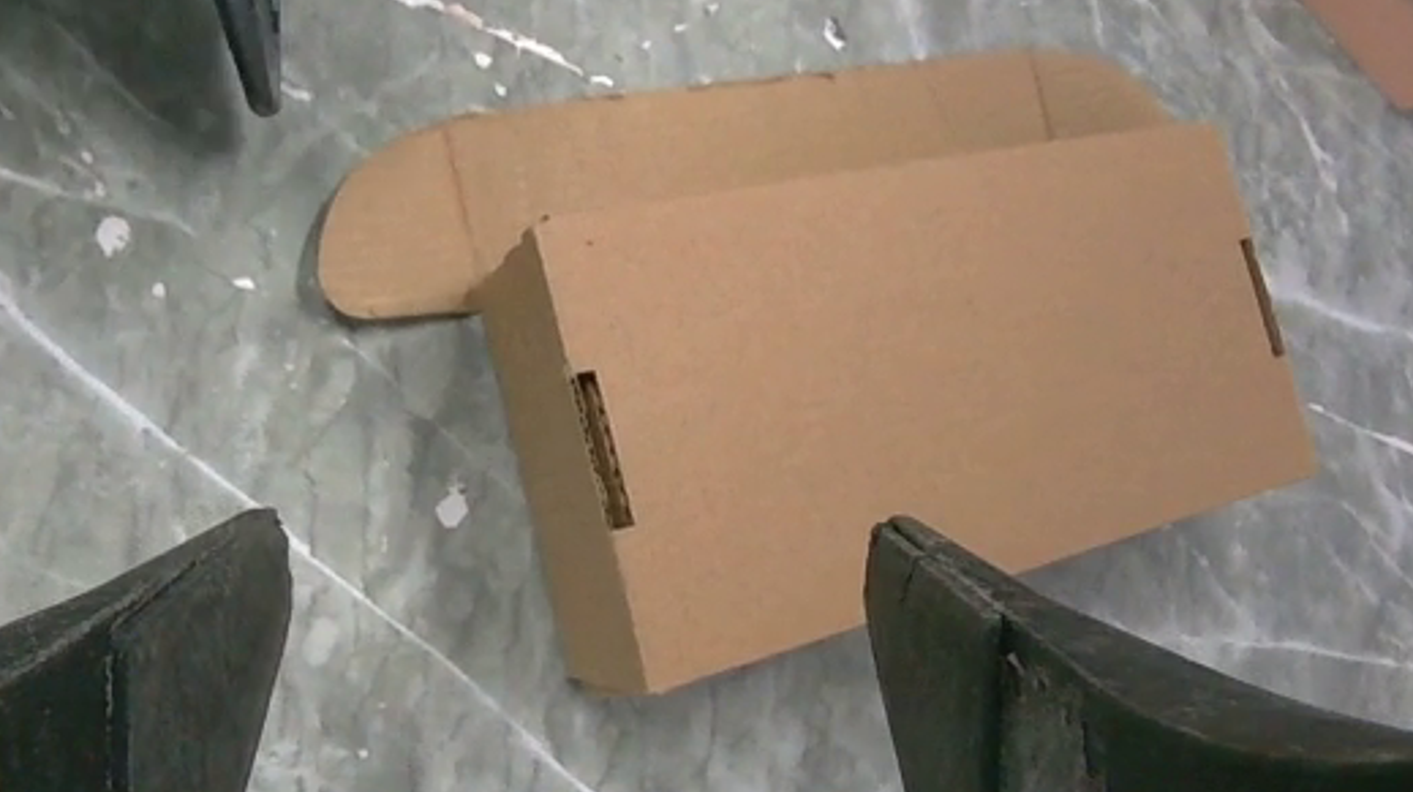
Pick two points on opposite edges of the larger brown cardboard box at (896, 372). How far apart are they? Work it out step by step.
Physical span ≈ 18.6 cm
Edge pixels: (522, 477), (1260, 272)
Apparent span = √((1260 - 522)² + (477 - 272)²) = 766 px
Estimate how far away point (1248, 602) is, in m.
0.31
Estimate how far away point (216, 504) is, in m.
0.23
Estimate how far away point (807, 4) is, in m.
0.30
